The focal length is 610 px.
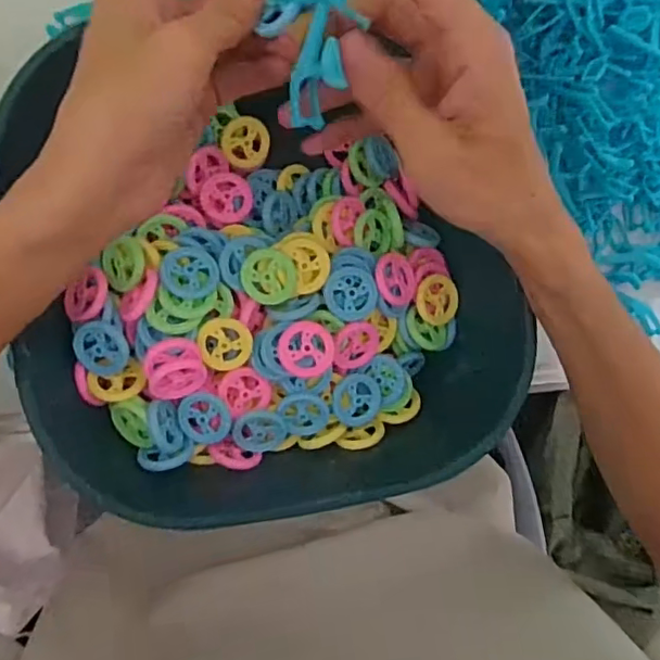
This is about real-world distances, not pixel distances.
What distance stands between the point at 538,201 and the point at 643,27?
20.9 centimetres

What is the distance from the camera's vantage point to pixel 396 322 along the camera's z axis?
36.2 cm

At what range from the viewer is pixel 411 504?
452mm

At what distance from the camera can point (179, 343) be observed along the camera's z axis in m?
0.314

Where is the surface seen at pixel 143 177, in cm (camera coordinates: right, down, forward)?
(-7.3, -6.0, 24.1)

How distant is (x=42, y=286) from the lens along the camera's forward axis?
0.258m

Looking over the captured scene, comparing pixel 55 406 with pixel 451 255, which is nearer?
pixel 55 406

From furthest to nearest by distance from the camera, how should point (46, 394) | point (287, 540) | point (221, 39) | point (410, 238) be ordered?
1. point (287, 540)
2. point (410, 238)
3. point (46, 394)
4. point (221, 39)

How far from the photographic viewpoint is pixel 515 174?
0.793 ft

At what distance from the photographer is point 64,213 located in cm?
22.7

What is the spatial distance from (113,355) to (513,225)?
0.205 m

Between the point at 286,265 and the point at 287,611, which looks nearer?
the point at 286,265

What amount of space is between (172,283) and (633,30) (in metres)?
0.316

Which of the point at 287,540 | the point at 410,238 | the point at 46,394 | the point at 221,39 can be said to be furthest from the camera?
the point at 287,540

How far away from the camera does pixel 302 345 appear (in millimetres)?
321

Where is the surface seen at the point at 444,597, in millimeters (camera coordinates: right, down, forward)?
(69, 162, 370)

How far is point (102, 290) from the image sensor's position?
0.314 meters

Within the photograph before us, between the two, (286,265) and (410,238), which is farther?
(410,238)

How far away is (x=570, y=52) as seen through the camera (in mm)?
378

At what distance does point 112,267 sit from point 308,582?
0.228 metres

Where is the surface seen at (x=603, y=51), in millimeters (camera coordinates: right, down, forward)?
(169, -172, 376)

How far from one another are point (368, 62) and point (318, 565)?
31.1 cm

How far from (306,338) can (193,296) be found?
62 mm
